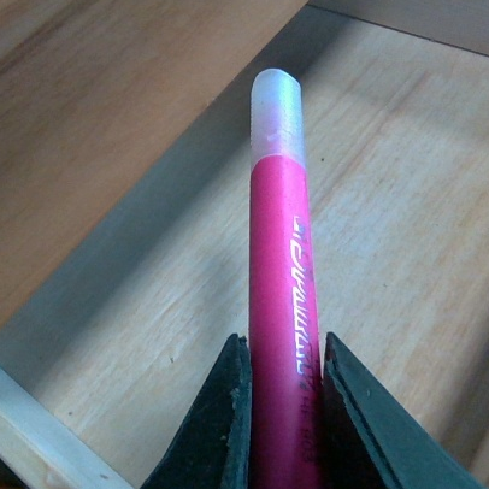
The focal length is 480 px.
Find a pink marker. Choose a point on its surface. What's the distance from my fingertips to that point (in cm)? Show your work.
Where the fingertips would meet: at (272, 363), depth ≈ 10.2 cm
Pink marker: at (288, 483), depth ≈ 7.9 cm
Ahead = object depth − fingertip depth = 7.9 − 10.2 = -2.3 cm
Right of the fingertips ≈ 0.1 cm
Down from the fingertips ≈ 1.5 cm
Total distance = √(ahead² + right² + down²) = √((-2.3)² + 0.1² + 1.5²) = 2.7 cm
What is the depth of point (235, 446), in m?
0.07
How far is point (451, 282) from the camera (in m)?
0.25
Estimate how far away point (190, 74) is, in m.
0.16
